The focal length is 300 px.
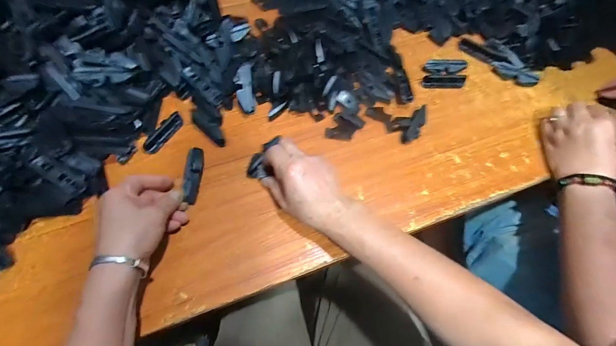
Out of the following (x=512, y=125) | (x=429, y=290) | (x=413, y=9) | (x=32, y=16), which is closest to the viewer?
(x=429, y=290)

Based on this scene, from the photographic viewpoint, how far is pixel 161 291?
1.168 feet

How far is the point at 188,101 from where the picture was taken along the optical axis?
0.471m

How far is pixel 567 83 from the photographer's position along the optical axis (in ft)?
1.696

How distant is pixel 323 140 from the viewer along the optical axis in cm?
45.5

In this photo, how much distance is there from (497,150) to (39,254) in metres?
0.651

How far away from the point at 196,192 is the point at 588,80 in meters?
0.667

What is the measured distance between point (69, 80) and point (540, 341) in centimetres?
58.5

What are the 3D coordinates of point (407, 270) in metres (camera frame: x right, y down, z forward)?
(0.099, 0.098, 0.302)

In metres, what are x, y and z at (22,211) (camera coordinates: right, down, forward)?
(-0.346, 0.047, 0.366)

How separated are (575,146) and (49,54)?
0.705 metres

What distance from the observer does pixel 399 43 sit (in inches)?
21.78

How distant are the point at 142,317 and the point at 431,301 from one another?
313 millimetres

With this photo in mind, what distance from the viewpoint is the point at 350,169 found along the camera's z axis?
43.4 centimetres

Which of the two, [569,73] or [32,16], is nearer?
[32,16]

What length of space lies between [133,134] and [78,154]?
6.9cm

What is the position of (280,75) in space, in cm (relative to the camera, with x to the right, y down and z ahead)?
(-4.3, -15.1, 47.1)

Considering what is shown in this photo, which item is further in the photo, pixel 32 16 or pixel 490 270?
pixel 490 270

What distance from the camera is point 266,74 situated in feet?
1.587

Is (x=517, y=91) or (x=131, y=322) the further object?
(x=517, y=91)

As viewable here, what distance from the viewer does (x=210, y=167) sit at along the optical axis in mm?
430

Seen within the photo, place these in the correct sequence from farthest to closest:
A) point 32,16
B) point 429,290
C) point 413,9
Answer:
point 413,9
point 32,16
point 429,290

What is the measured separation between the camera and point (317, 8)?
550 mm
